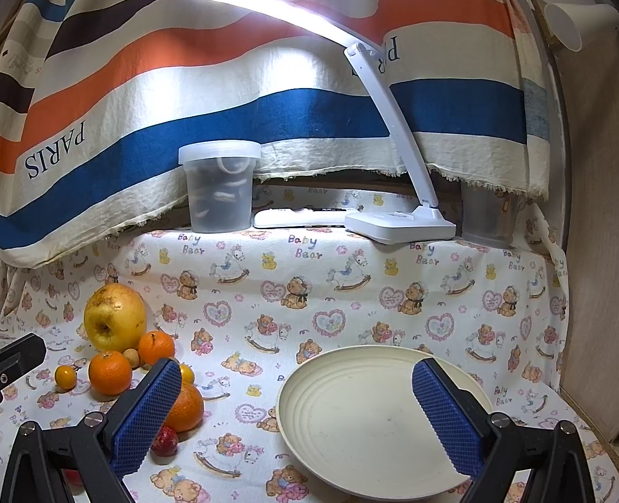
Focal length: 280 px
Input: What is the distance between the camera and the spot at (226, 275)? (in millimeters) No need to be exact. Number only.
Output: 304
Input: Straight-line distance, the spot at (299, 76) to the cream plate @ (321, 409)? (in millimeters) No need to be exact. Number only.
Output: 363
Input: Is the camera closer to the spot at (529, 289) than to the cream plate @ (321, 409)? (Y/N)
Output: N.
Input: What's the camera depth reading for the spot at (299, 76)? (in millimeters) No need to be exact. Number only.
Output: 291
